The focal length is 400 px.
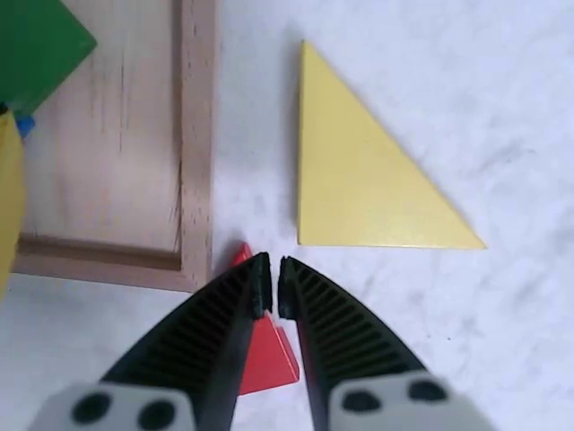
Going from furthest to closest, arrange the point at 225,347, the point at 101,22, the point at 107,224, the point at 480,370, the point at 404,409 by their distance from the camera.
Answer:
the point at 480,370, the point at 107,224, the point at 101,22, the point at 225,347, the point at 404,409

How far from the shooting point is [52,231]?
15.7cm

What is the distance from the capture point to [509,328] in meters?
0.172

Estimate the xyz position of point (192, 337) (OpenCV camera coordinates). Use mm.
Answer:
(-24, 28, 94)

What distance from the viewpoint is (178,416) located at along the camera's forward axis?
0.070 meters

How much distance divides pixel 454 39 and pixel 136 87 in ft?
0.344

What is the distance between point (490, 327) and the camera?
0.172m

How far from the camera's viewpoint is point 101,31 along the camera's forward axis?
0.423 feet

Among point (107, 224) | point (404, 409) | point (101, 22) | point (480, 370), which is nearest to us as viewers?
point (404, 409)

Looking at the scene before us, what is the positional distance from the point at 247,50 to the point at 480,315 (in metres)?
0.139

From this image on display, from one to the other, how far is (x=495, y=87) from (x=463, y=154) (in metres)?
0.024

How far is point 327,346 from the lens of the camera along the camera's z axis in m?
0.092

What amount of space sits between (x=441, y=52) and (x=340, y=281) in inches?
3.60

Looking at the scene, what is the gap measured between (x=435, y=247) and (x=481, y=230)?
0.022 meters

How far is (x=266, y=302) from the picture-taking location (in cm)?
12.5

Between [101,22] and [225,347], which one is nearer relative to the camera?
[225,347]

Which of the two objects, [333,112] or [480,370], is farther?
[480,370]

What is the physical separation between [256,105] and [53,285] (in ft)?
0.376

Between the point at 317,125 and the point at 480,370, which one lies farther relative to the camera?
the point at 480,370

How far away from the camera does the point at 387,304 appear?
0.556 ft

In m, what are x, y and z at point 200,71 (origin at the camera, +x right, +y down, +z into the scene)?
(-0.030, -0.046, 0.128)

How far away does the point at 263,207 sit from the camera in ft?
0.504

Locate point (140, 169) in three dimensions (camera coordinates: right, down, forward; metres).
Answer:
(-0.056, -0.017, 0.146)
